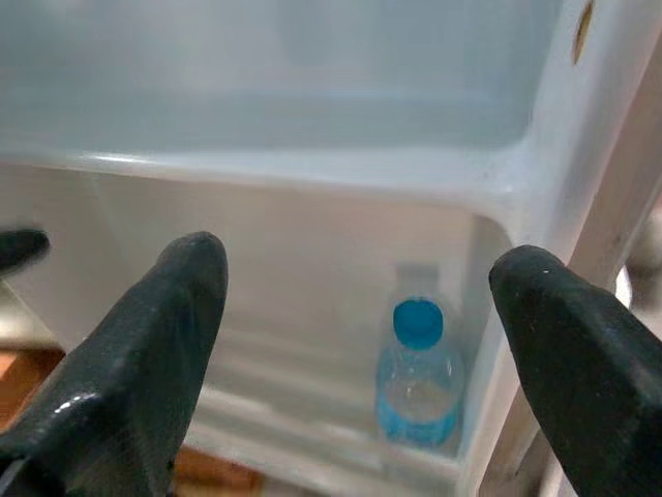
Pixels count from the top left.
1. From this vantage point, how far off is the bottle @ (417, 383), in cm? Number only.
26.0
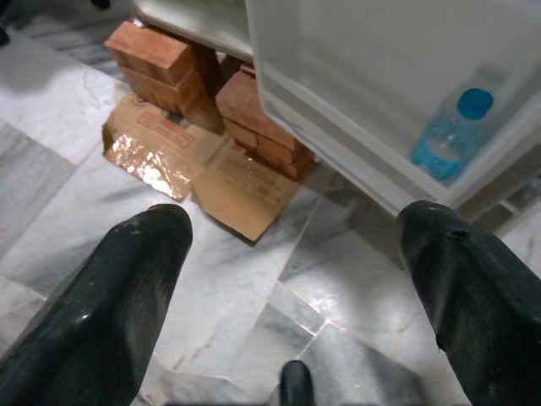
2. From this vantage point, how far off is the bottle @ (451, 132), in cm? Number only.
36.9
